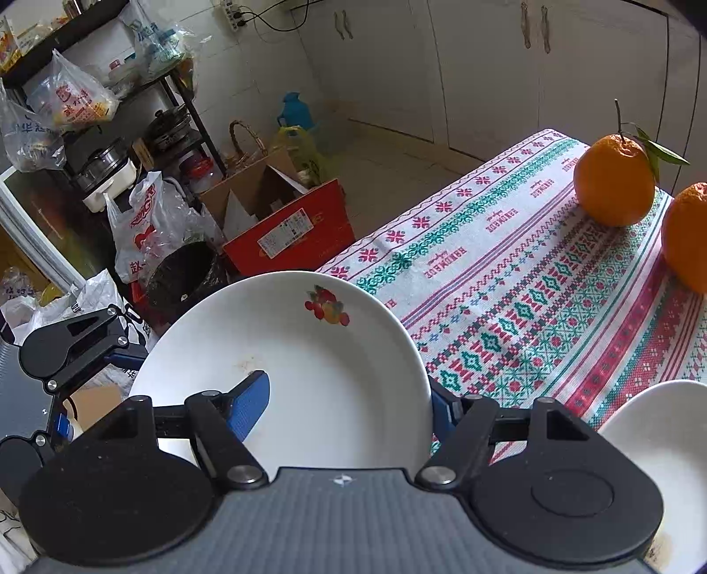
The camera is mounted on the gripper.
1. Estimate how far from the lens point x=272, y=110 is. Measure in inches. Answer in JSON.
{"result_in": 56.4}
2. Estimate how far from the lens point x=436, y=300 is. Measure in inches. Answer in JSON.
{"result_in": 8.7}
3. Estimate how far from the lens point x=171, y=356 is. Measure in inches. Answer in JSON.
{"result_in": 6.8}
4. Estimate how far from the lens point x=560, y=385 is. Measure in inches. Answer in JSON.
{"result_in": 6.3}
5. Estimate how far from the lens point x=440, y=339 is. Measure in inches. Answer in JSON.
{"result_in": 8.0}
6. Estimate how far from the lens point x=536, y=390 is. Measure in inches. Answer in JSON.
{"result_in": 6.5}
